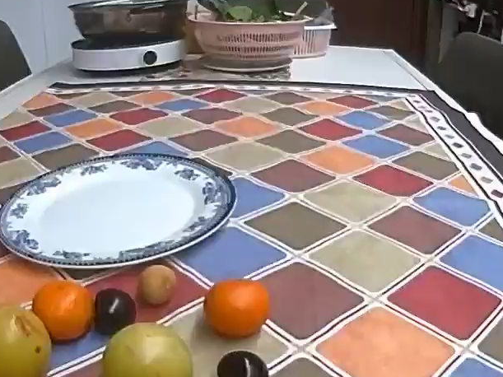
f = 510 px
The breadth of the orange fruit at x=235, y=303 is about 3.9 cm.
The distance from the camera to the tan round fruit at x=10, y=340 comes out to 25.3 cm.
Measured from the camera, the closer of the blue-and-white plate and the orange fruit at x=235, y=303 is the orange fruit.
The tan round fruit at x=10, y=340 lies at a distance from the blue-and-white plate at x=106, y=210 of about 22.1 cm.
